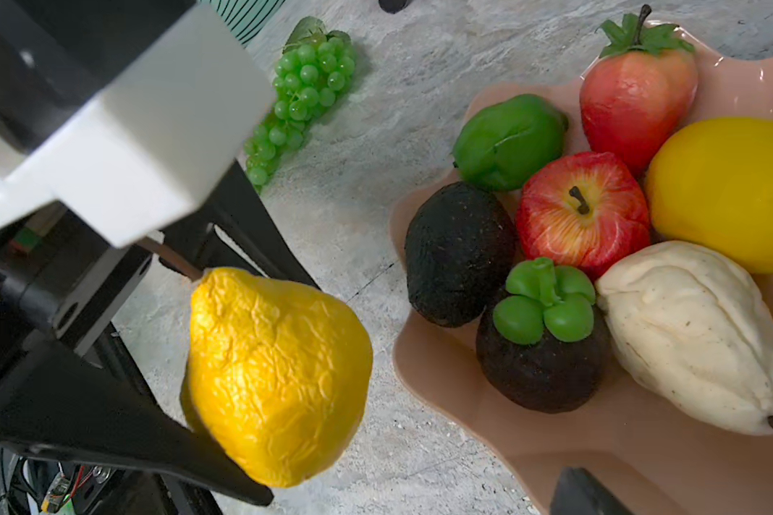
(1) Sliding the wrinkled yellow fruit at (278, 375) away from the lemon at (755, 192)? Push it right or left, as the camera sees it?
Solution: Left.
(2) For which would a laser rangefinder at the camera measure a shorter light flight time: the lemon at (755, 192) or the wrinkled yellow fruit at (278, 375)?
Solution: The wrinkled yellow fruit.
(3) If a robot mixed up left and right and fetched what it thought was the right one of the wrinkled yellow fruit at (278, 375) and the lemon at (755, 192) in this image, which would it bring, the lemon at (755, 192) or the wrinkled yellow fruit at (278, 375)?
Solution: The wrinkled yellow fruit.
